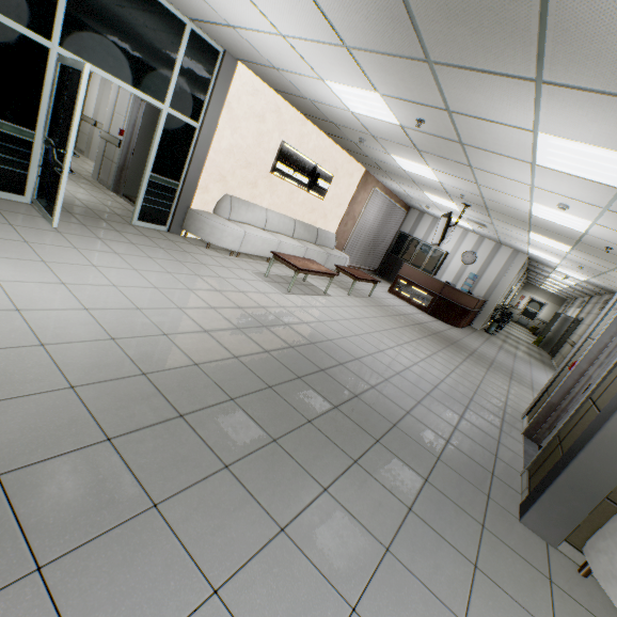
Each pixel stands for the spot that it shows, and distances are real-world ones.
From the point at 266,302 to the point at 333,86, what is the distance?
11.1ft

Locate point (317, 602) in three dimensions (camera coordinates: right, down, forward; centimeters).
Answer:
(4, 142, 162)

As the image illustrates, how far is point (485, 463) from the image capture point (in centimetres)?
370

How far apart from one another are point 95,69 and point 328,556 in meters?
6.22

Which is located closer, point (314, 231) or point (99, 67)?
point (99, 67)

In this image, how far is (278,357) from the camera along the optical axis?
3845 mm

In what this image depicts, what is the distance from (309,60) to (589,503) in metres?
5.69

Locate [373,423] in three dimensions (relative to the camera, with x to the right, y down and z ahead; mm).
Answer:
(645, 1157, 3430)

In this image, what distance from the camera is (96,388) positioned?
87.7 inches

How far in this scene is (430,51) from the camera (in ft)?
10.6

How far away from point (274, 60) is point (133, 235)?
3.50m

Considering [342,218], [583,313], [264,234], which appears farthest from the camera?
[583,313]

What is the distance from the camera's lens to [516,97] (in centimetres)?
332

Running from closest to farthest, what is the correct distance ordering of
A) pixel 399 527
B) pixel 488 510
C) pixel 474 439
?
pixel 399 527 → pixel 488 510 → pixel 474 439

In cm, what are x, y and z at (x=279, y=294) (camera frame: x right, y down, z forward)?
(-54, -26, 618)

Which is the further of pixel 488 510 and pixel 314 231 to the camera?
pixel 314 231

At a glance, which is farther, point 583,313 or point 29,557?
point 583,313

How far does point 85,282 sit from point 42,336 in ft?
3.86

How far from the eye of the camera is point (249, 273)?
6556mm

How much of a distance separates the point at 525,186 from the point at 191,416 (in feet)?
19.8

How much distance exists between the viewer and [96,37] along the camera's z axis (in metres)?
4.55

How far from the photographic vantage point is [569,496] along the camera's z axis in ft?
9.23

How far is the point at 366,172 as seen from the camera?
11.2 metres
